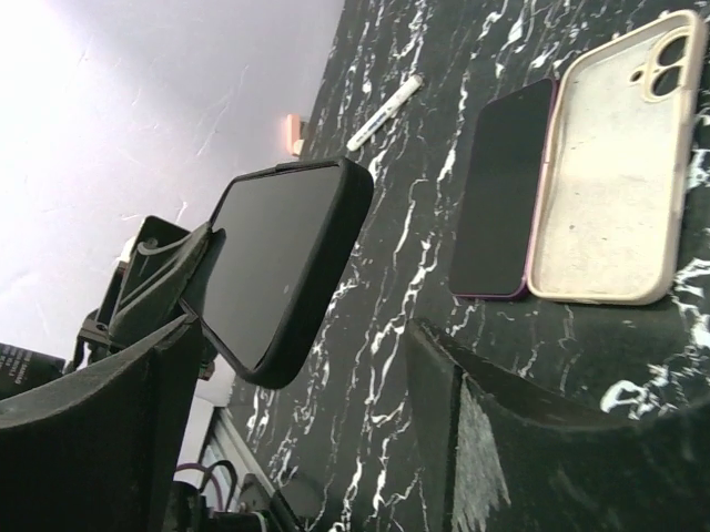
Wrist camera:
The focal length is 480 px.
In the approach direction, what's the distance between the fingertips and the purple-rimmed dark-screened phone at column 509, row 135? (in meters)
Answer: Approx. 0.195 m
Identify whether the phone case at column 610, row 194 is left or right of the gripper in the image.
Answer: Right
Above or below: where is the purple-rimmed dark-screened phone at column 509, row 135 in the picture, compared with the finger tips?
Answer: Above
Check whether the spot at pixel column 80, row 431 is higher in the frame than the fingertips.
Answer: No
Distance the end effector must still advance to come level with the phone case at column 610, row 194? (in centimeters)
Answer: Approx. 10.9 cm
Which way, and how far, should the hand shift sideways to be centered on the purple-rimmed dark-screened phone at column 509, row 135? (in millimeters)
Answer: Right: 135 mm
